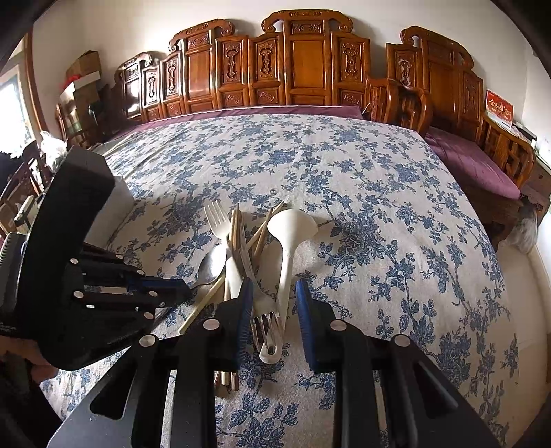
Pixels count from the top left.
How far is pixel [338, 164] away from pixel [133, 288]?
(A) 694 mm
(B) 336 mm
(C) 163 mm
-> (B)
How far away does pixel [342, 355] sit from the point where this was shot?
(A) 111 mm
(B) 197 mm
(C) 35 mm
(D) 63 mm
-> (D)
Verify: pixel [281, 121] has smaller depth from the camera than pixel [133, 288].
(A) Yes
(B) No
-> (B)
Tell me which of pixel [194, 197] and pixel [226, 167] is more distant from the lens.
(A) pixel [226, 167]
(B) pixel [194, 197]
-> (A)
